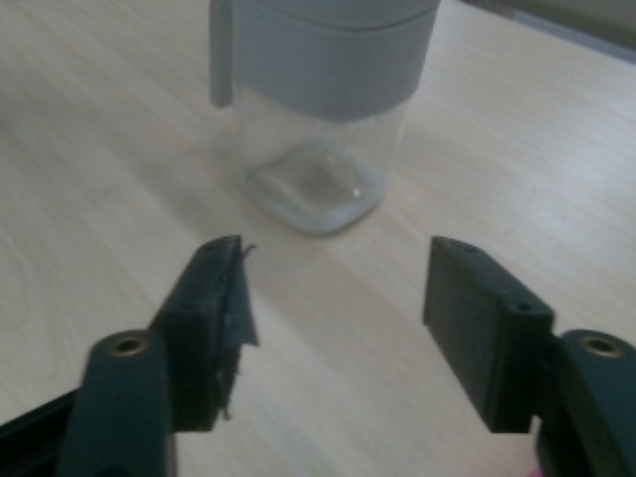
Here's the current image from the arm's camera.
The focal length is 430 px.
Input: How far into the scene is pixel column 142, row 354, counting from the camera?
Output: Looks like 63 millimetres.
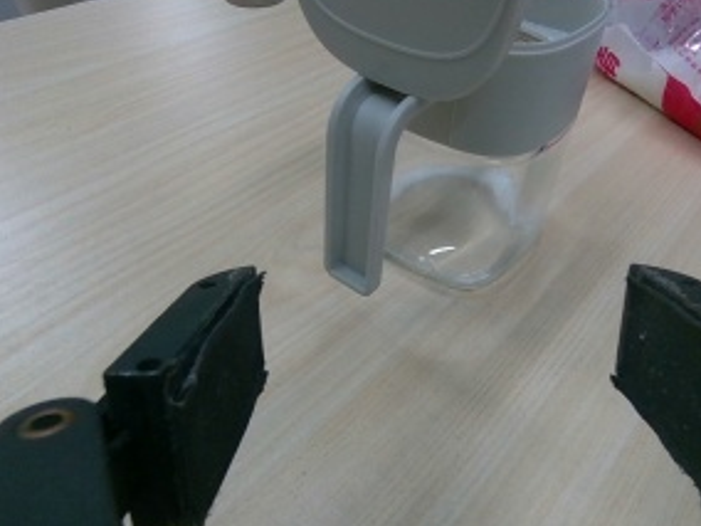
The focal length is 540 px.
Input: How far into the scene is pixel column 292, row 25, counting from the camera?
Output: Looks like 417 millimetres.
